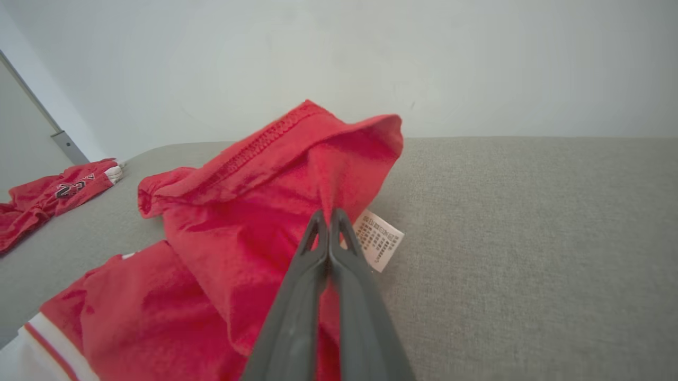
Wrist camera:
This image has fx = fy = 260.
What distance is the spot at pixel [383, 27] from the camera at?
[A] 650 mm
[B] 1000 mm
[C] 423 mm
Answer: [C] 423 mm
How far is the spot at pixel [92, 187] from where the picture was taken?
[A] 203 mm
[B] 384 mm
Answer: [B] 384 mm
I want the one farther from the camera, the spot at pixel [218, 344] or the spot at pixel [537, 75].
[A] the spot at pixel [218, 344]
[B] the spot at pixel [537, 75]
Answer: [B] the spot at pixel [537, 75]
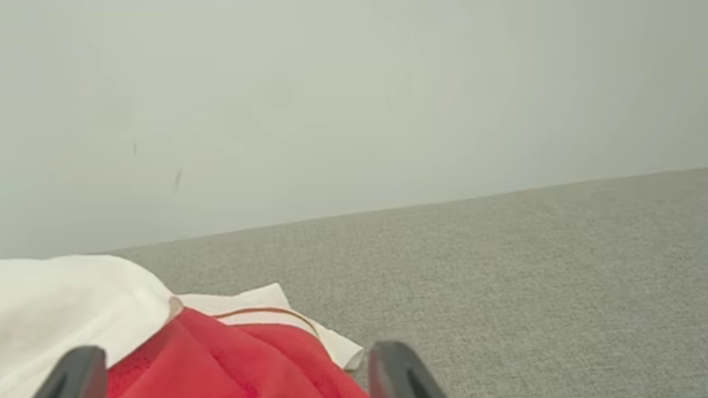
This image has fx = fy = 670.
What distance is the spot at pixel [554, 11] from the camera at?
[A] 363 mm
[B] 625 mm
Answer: [B] 625 mm
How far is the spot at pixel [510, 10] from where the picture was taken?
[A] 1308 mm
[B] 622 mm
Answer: [B] 622 mm
